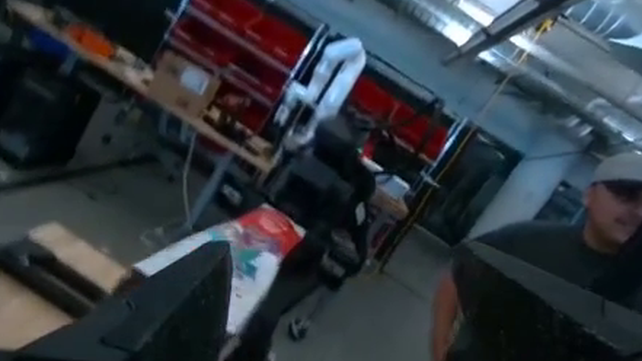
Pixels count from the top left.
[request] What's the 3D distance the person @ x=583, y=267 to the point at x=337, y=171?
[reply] ~880 mm.
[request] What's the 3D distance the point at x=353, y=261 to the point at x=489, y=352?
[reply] ~438 mm.
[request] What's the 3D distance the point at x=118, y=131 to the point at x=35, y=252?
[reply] ~3511 mm.
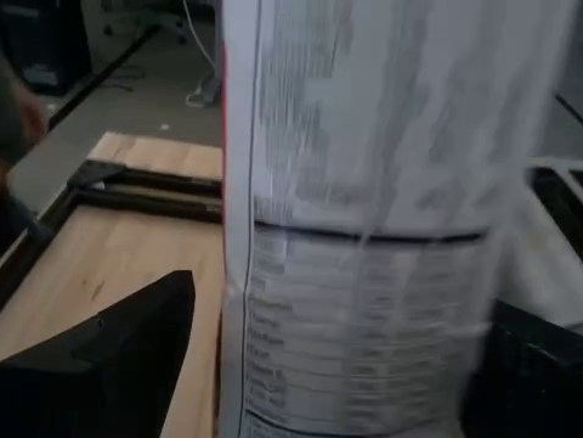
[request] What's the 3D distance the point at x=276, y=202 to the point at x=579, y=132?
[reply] ~3764 mm.
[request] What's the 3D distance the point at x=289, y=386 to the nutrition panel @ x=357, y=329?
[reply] ~16 mm.
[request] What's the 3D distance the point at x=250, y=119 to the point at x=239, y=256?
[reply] ~22 mm.
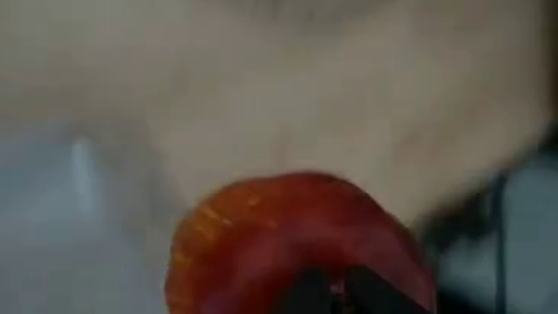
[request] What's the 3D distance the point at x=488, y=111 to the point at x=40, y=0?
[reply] ~400 mm.
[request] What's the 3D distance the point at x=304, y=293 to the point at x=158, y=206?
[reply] ~261 mm.
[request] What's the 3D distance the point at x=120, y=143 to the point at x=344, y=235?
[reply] ~223 mm.
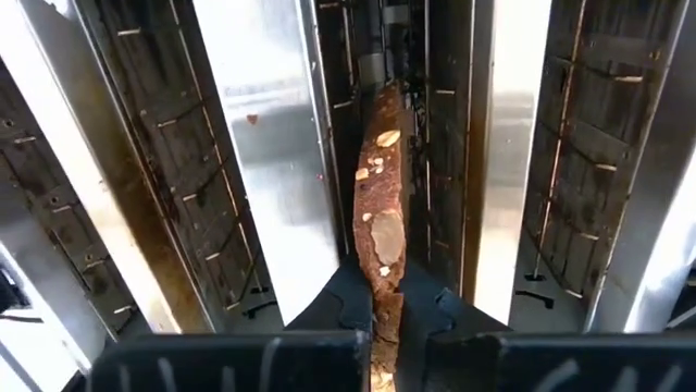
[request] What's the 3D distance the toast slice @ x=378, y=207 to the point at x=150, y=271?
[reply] ~69 mm.
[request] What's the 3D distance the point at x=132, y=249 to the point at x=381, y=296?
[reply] ~70 mm.
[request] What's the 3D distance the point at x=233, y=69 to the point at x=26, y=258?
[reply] ~94 mm.
